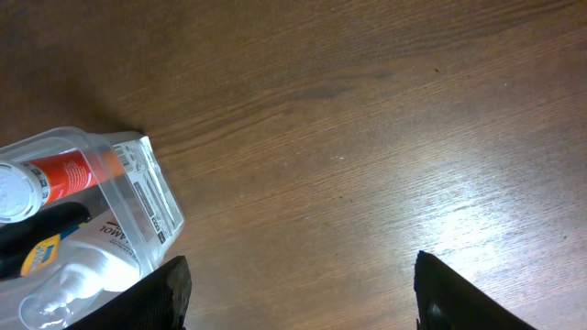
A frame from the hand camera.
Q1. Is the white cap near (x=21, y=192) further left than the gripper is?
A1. Yes.

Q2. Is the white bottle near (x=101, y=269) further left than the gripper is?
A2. Yes.

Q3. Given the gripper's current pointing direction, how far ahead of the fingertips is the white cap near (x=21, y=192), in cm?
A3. 7

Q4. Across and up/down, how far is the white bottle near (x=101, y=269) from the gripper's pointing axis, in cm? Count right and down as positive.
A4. [-13, 8]

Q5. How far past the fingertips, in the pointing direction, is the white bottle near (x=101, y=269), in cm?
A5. 9

